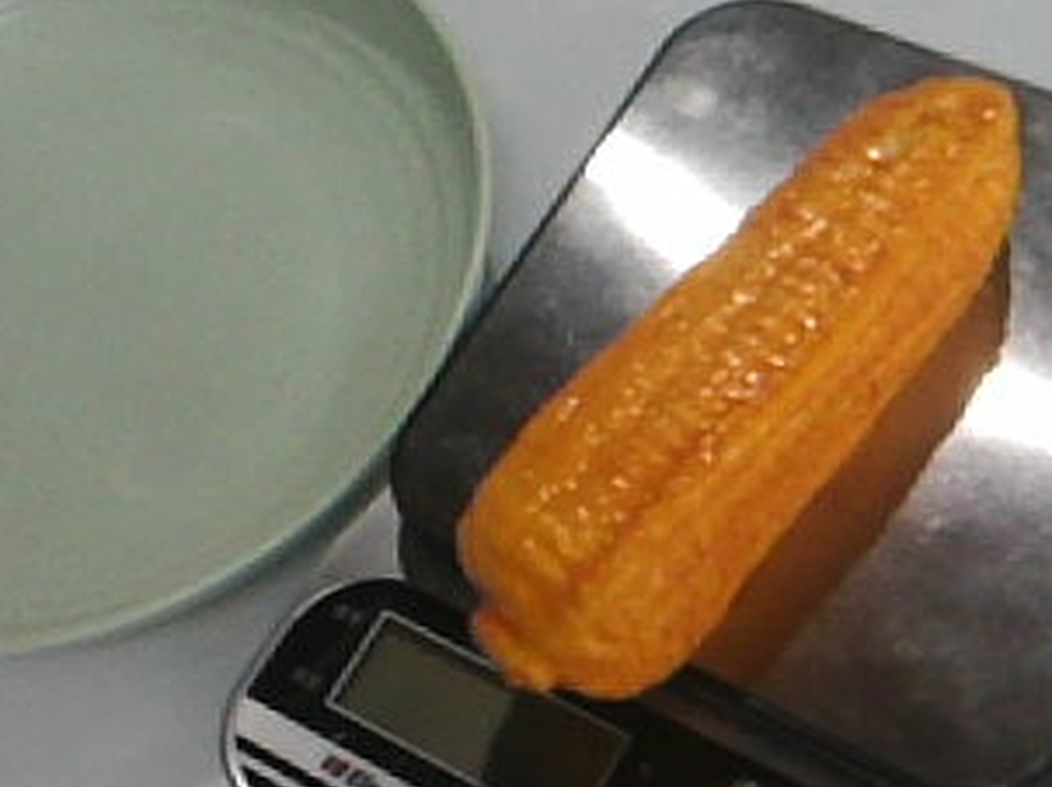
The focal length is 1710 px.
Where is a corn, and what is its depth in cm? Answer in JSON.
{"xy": [656, 478], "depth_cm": 26.9}
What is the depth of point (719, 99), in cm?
34.8
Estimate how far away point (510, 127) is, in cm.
39.8
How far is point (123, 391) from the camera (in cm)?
37.2
